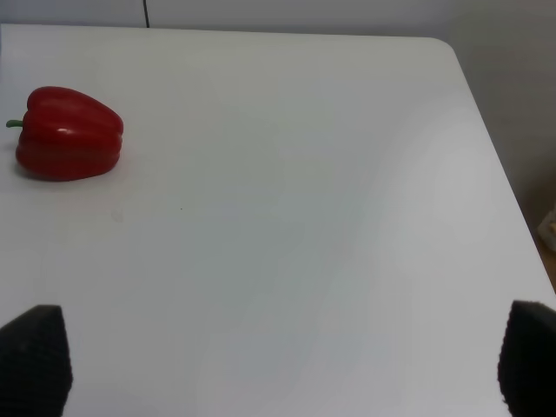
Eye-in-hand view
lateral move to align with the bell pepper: Left by 18.2 cm
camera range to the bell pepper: 45.5 cm
